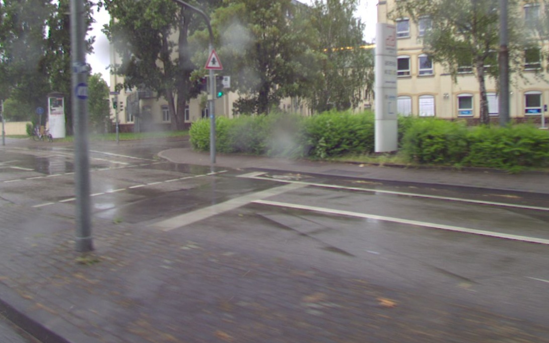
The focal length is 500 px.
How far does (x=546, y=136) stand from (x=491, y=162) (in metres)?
1.43

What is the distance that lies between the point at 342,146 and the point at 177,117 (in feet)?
122

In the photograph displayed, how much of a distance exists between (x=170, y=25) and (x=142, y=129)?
2072 centimetres

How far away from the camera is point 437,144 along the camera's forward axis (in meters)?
14.1

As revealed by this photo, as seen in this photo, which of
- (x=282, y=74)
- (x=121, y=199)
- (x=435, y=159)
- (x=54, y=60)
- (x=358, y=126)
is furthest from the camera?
(x=54, y=60)

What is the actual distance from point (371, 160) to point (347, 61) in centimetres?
2704

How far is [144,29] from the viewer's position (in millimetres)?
44634

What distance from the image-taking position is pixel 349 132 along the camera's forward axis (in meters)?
16.7

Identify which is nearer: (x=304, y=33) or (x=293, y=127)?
(x=293, y=127)

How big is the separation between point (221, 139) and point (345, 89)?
58.2 ft

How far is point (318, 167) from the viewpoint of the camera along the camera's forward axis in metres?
15.1

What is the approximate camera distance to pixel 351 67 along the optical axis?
37263 millimetres

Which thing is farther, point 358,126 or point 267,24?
point 267,24

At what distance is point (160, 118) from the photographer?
61.9 metres

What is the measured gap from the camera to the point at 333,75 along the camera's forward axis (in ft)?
123

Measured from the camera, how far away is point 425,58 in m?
23.7

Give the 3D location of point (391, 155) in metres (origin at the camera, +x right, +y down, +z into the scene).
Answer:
(3.56, -0.48, 15.64)

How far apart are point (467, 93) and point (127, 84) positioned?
3359 cm

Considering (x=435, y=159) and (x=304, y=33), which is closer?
(x=435, y=159)

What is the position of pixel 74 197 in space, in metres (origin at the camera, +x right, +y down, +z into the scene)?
(-4.08, 0.52, 10.09)

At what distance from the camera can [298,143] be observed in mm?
17428

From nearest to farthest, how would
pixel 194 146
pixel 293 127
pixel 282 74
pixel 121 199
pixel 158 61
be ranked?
1. pixel 121 199
2. pixel 293 127
3. pixel 194 146
4. pixel 282 74
5. pixel 158 61

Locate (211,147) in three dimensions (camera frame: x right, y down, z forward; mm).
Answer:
(-2692, -1010, 21260)
